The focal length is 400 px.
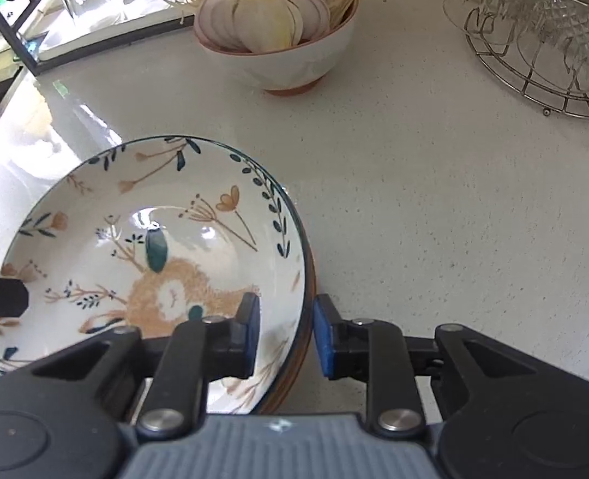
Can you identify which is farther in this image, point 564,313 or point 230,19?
point 230,19

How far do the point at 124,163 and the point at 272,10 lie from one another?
129 millimetres

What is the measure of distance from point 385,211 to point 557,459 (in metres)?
0.203

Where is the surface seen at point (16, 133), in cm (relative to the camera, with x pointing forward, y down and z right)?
(35.2, -10.9, -30.2)

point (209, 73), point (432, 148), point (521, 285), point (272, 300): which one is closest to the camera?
point (272, 300)

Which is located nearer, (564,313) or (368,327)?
(368,327)

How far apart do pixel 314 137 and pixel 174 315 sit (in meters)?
0.154

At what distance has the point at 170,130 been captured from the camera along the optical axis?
0.300 meters

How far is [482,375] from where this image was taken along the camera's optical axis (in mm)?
67

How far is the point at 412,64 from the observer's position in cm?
29.0

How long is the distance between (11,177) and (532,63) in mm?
474

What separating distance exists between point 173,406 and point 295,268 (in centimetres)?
11.0

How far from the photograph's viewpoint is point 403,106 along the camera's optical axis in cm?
27.2

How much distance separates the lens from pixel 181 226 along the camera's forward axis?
8.72 inches

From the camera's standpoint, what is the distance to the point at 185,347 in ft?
0.266

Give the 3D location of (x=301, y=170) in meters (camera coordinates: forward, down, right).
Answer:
(0.262, -0.045, 0.005)

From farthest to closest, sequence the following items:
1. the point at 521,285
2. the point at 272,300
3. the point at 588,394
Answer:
the point at 521,285
the point at 272,300
the point at 588,394

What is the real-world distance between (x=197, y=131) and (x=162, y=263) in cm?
13.1

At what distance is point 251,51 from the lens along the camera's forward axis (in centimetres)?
23.4

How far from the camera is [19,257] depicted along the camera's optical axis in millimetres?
206

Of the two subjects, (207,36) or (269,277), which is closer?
(269,277)

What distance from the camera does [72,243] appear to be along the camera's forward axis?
0.220 meters

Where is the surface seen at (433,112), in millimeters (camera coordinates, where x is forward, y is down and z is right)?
(266, -89, 100)
